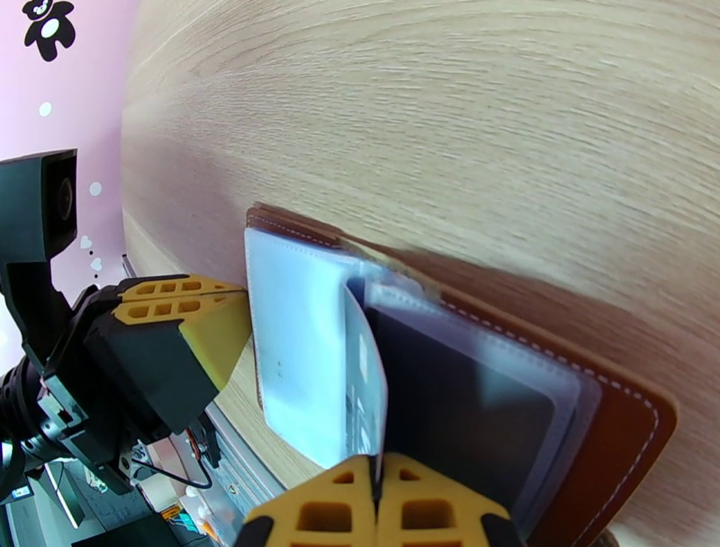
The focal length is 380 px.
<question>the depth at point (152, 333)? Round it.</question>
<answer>Approximately 12 centimeters.</answer>
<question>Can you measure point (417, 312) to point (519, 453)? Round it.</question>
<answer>Approximately 4 centimeters.</answer>
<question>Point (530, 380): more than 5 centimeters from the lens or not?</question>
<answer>Yes.</answer>
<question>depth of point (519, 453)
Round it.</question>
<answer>Approximately 8 centimeters.</answer>
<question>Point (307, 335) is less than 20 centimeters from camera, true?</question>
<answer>Yes.</answer>
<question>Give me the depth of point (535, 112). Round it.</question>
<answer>Approximately 7 centimeters.</answer>
